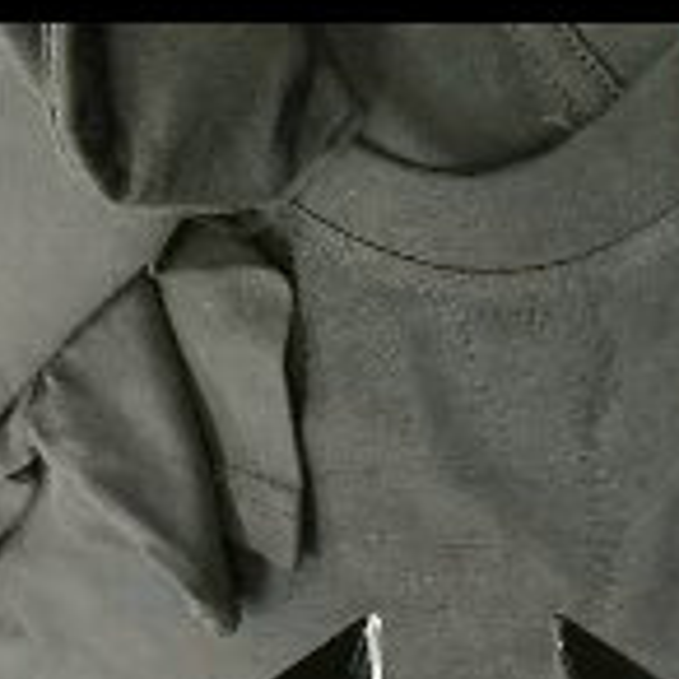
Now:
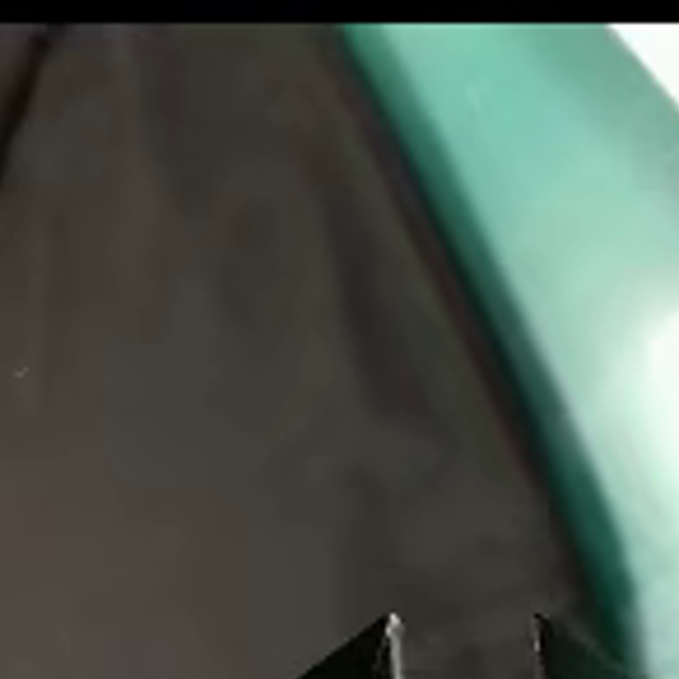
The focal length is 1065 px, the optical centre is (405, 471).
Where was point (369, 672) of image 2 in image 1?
on the gripper
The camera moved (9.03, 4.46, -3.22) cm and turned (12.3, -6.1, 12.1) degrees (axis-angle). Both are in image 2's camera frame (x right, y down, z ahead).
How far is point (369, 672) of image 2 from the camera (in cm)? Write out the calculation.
Same point in image 1: it moves with the camera, so can't triangulate
Estimated depth ≈ 14.2 cm
